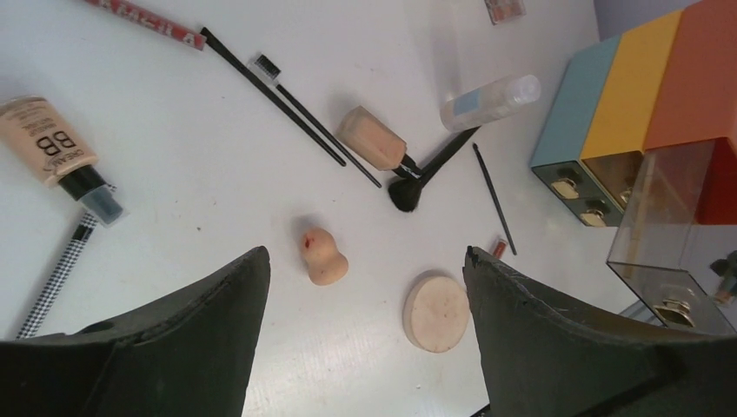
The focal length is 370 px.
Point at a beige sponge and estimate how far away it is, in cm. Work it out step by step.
Position in the image: (324, 256)
Edges: (305, 232), (336, 281)
Apparent size = sqrt((336 - 305)**2 + (281 - 232)**2) = 58 px
Real size ~ 5.3 cm
Depth = focal length * real size / apparent size = 370 * 5.3 / 58 = 33.8 cm
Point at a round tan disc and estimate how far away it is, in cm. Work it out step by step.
Position in the image: (436, 310)
Edges: (421, 348), (451, 277)
Apparent size = sqrt((451 - 421)**2 + (348 - 277)**2) = 77 px
Real size ~ 8.8 cm
Depth = focal length * real size / apparent size = 370 * 8.8 / 77 = 42.3 cm
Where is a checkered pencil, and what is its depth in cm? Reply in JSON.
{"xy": [61, 270], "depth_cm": 26.6}
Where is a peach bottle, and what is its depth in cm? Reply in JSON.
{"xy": [374, 139], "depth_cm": 37.2}
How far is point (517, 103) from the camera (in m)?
0.377
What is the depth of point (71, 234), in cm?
27.1
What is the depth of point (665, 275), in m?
0.337
